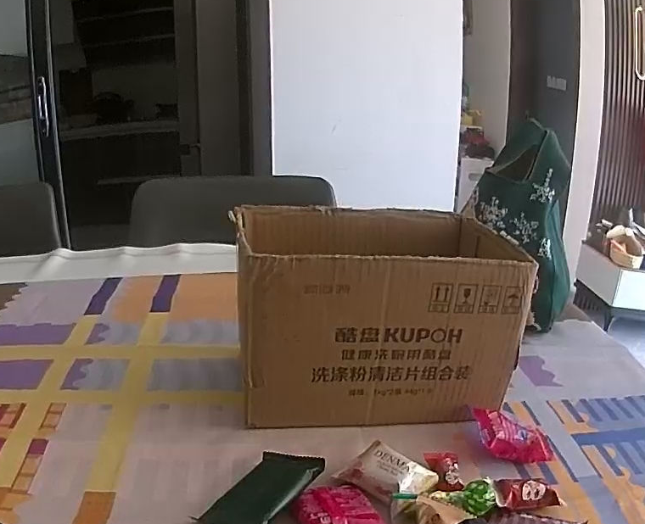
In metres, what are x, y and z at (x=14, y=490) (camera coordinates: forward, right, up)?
(0.306, -0.224, -0.162)

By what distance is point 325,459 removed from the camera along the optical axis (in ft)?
1.124

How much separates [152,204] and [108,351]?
0.434m

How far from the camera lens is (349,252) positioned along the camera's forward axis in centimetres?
51.4

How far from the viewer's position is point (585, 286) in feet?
8.421

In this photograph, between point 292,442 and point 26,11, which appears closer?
point 292,442

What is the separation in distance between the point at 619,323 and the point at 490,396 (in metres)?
2.563

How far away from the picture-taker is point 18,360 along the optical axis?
0.485 metres

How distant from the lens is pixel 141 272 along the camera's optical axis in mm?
748

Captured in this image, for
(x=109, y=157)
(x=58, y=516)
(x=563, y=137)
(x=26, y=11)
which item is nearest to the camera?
(x=58, y=516)

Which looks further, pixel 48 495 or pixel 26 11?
pixel 26 11

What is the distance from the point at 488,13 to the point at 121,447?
416.9 cm

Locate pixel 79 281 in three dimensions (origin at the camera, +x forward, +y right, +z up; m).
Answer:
(0.714, -0.356, -0.019)

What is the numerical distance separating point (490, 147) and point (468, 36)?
41.54 inches

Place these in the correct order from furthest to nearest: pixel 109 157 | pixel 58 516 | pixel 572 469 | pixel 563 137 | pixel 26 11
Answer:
pixel 109 157, pixel 563 137, pixel 26 11, pixel 572 469, pixel 58 516

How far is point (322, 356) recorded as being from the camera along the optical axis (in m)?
0.387

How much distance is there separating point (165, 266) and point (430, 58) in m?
1.172

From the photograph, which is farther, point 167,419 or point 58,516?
point 167,419

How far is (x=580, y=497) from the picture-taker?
1.140ft

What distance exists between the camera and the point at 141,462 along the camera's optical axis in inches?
13.95

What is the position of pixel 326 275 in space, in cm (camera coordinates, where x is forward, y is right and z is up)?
(36.4, 0.3, -0.9)

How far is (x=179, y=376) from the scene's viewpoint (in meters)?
0.475

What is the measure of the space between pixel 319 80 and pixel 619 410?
1305 mm
